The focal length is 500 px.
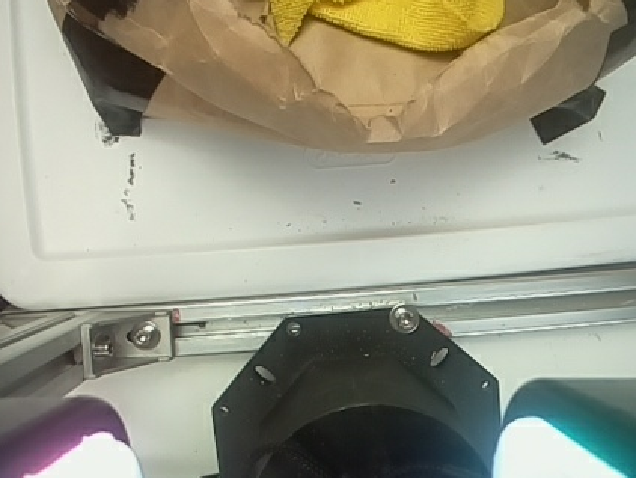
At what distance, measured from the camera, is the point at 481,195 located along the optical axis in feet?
0.928

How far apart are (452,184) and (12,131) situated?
9.78 inches

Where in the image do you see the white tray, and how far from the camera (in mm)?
(339,216), 276 mm

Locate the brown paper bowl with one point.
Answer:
(339,110)

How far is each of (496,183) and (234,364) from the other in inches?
7.03

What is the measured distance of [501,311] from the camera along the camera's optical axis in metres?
0.280

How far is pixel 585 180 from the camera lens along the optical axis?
0.288 meters

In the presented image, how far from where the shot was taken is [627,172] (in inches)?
11.45

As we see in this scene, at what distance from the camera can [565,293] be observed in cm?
28.4

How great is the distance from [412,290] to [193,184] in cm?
13.4

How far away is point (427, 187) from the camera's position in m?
0.281

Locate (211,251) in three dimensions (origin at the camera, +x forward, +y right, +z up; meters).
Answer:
(0.270, -0.058, -0.006)

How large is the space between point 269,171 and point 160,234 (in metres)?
0.069

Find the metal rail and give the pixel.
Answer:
[445, 314]

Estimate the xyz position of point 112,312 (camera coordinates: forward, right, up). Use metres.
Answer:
(0.265, -0.112, -0.040)

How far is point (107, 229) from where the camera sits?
267 millimetres

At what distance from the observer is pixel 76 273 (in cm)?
26.5
